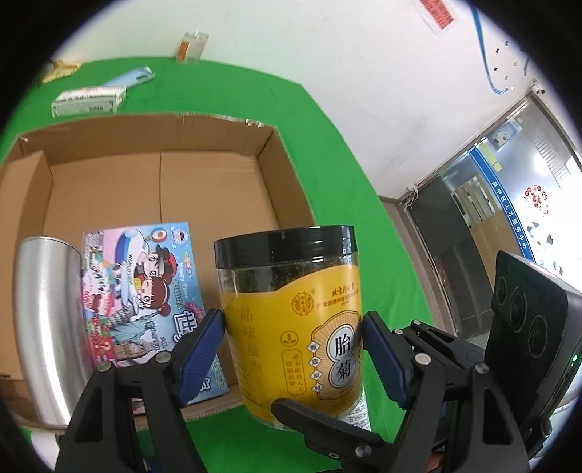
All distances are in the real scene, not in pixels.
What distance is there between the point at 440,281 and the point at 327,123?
1.877 metres

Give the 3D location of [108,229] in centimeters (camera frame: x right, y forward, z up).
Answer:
(-20.9, 19.1, 2.4)

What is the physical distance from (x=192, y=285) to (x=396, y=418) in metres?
0.387

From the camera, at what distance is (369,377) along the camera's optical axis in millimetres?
288

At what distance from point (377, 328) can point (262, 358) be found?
2.15 inches

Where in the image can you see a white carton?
(89,99)

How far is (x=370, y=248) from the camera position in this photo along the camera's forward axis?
16.41 inches

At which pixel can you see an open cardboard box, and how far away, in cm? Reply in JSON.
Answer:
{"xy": [287, 170], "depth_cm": 29.9}

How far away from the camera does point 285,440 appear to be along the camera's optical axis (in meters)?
0.198

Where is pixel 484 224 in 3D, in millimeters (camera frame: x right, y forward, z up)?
(1626, 1371, 215)

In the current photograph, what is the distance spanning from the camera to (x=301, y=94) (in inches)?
26.10

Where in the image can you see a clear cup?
(192,45)

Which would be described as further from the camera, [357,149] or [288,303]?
[357,149]

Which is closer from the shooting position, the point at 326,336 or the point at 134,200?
the point at 326,336

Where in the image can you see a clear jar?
[291,312]

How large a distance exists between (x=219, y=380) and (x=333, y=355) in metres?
0.156

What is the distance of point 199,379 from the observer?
7.6 cm

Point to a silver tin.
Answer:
(47, 320)

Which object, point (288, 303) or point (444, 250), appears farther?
point (444, 250)

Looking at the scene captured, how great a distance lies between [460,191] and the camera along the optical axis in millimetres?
1542

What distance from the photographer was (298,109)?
57.2cm

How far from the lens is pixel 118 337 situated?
15.3cm

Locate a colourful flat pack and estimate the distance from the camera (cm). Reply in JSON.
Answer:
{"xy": [145, 291], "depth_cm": 18.6}
